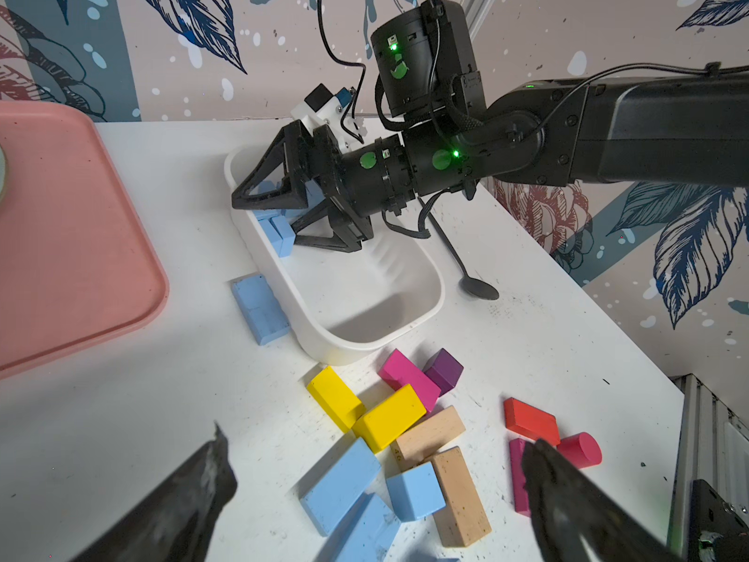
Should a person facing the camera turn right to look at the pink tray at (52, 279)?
Yes.

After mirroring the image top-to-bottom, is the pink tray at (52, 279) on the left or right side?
Left.

